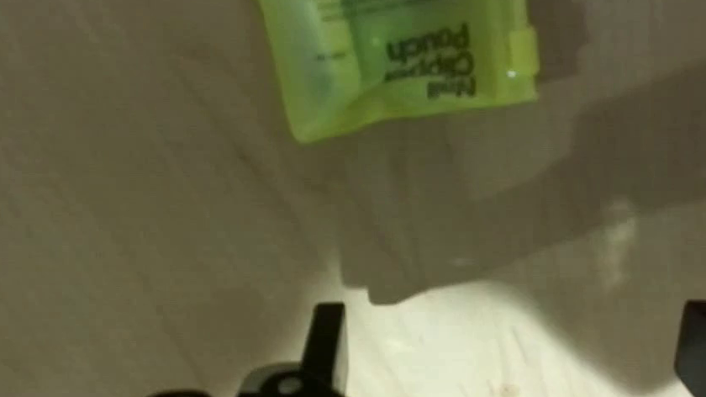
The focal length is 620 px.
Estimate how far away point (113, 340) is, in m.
0.19
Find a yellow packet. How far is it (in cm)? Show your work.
Location: (403, 36)
Opposite edges: (273, 53), (525, 6)
Apparent size = √((525 - 273)² + (53 - 6)²) = 256 px
Physical size ≈ 6.0 cm
Distance = focal length × physical size / apparent size = 620 × 6.0 / 256 = 14.5 cm
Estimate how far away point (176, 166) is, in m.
0.17
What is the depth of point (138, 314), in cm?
18.7
